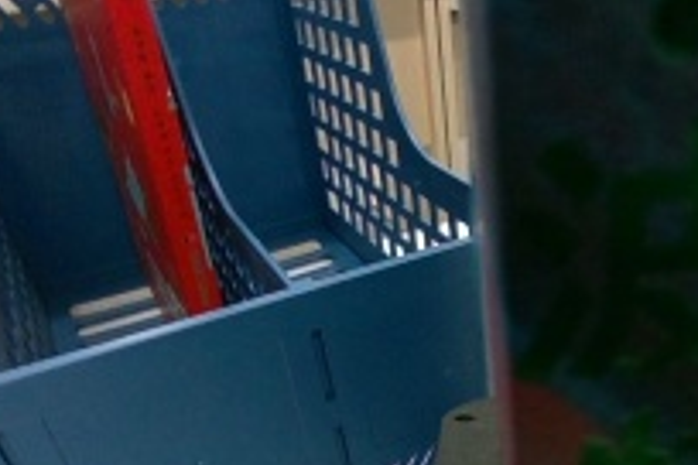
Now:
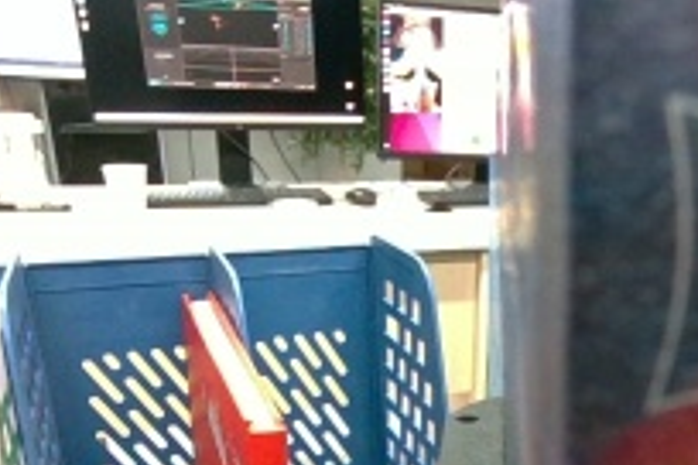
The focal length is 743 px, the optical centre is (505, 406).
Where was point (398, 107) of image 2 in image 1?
out of view
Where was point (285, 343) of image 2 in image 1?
out of view
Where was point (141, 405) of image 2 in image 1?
out of view
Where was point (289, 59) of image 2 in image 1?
out of view
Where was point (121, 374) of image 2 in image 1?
out of view
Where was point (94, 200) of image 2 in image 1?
out of view
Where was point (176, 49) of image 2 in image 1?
out of view
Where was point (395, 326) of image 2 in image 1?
out of view
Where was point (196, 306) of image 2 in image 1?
out of view
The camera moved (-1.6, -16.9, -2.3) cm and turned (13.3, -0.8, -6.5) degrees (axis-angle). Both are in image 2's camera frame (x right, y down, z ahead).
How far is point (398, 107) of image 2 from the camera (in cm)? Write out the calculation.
In image 1: out of view, so can't triangulate
Depth by eye ~ 179.9 cm
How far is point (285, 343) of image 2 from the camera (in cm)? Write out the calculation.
In image 1: out of view, so can't triangulate
Depth by eye ~ 39.9 cm
